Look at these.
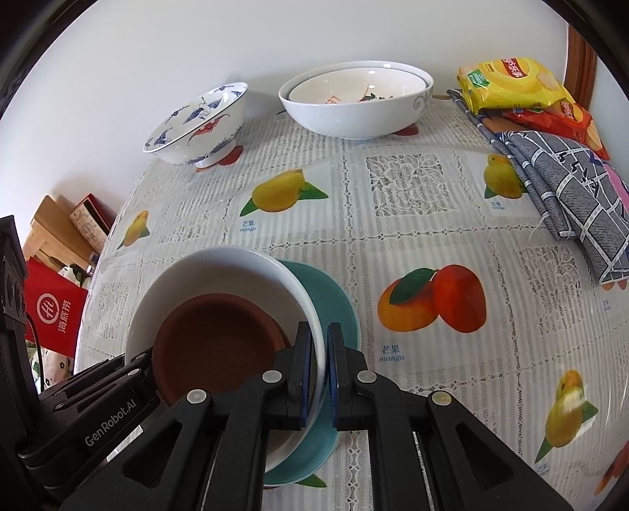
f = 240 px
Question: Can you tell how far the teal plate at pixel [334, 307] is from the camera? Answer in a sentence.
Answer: In this image, the depth of the teal plate at pixel [334, 307] is roughly 13 cm.

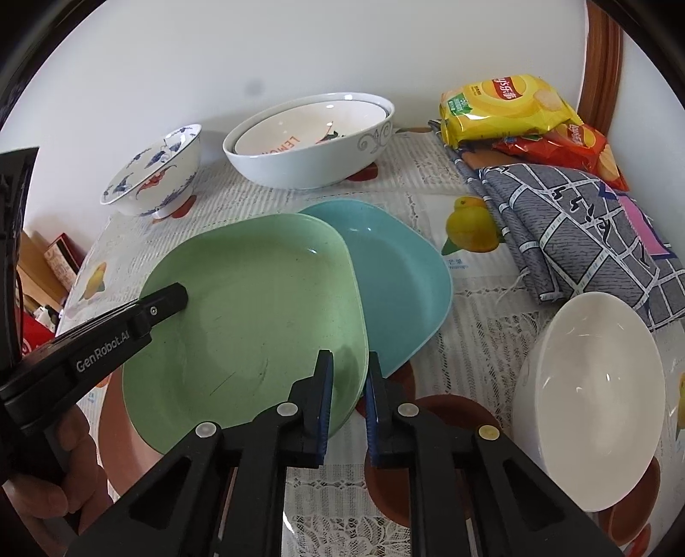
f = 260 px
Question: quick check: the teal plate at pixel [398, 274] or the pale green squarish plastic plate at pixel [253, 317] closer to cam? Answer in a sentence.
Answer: Of the teal plate at pixel [398, 274] and the pale green squarish plastic plate at pixel [253, 317], the camera is closer to the pale green squarish plastic plate.

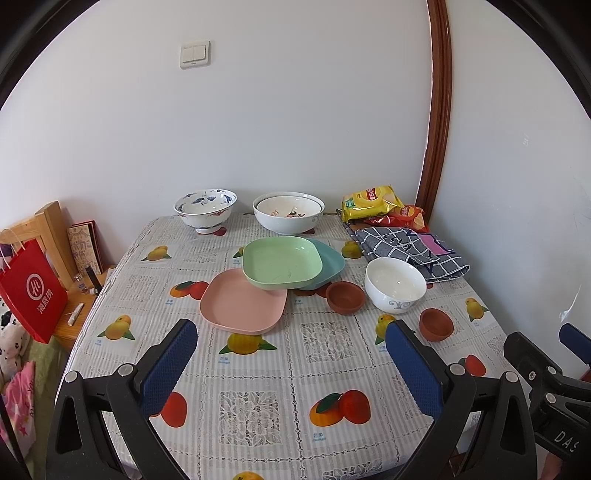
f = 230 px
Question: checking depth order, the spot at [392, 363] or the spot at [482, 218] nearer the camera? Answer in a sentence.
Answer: When the spot at [392, 363] and the spot at [482, 218] are compared by distance to the camera, the closer is the spot at [392, 363].

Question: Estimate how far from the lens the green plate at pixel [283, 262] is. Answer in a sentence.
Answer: In camera coordinates, the green plate at pixel [283, 262] has a depth of 44 cm.

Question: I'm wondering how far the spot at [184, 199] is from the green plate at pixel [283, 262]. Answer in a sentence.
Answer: Going straight from the green plate at pixel [283, 262] to the spot at [184, 199] covers 38 cm.

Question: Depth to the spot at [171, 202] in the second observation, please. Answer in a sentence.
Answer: The spot at [171, 202] in the second observation is at a depth of 28 cm.

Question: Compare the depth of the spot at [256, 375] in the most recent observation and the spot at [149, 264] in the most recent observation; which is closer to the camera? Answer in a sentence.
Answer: Of the spot at [256, 375] in the most recent observation and the spot at [149, 264] in the most recent observation, the one in front from the camera's view is the spot at [256, 375] in the most recent observation.

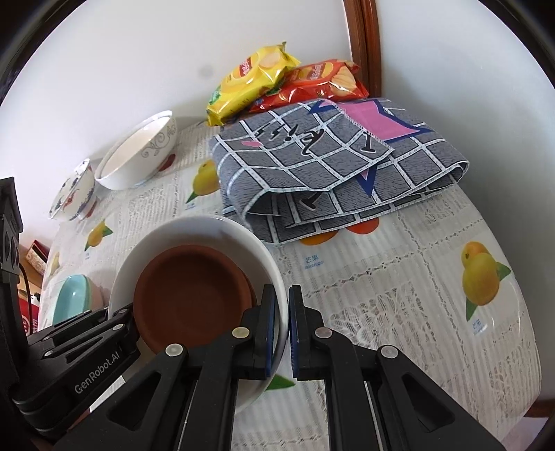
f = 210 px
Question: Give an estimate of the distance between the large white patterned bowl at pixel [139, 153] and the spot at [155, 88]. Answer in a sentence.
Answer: The spot at [155, 88] lies at a distance from the large white patterned bowl at pixel [139, 153] of about 21 cm.

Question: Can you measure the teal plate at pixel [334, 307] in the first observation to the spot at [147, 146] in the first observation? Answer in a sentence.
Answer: From the teal plate at pixel [334, 307] in the first observation to the spot at [147, 146] in the first observation it is 36 cm.

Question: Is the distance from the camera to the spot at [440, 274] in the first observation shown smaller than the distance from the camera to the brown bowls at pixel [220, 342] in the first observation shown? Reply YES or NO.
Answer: NO

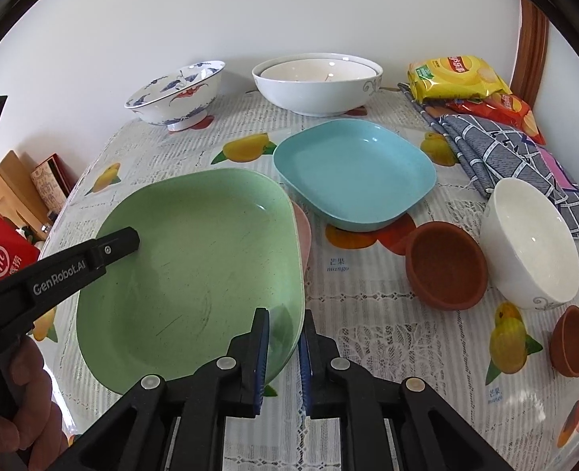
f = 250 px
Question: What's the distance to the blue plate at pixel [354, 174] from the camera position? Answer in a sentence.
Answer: The blue plate at pixel [354, 174] is at a depth of 24 cm.

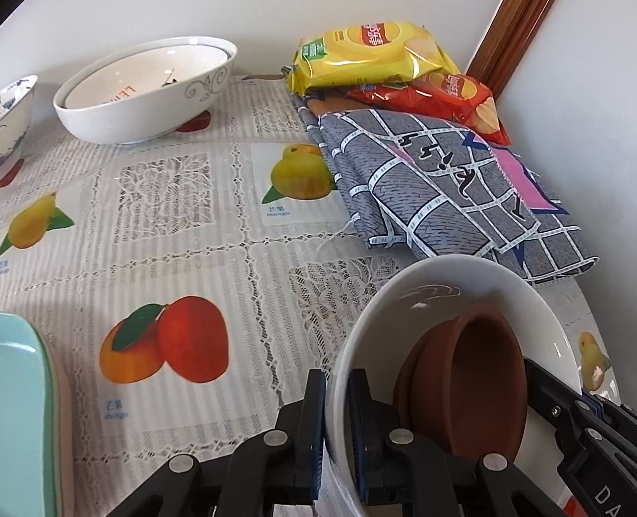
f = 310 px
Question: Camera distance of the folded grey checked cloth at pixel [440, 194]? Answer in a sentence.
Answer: The folded grey checked cloth at pixel [440, 194] appears at a camera distance of 18 cm.

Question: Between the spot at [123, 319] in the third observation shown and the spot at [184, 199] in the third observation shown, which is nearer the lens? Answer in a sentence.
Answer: For the spot at [184, 199] in the third observation shown versus the spot at [123, 319] in the third observation shown, closer to the camera is the spot at [123, 319] in the third observation shown.

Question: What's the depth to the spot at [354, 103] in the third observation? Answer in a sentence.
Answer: Relative to the camera, the spot at [354, 103] in the third observation sits at a depth of 57 cm.

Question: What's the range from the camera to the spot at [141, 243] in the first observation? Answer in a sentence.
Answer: The distance between the lens and the spot at [141, 243] in the first observation is 27 cm.

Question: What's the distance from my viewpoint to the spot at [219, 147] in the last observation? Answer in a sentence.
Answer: In camera coordinates, the spot at [219, 147] in the last observation has a depth of 24 cm.

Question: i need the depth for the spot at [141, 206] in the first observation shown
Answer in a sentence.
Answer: The depth of the spot at [141, 206] in the first observation shown is 32 cm.

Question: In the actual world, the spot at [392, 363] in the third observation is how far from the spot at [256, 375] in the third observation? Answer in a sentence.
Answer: The estimated distance from the spot at [256, 375] in the third observation to the spot at [392, 363] in the third observation is 20 cm.

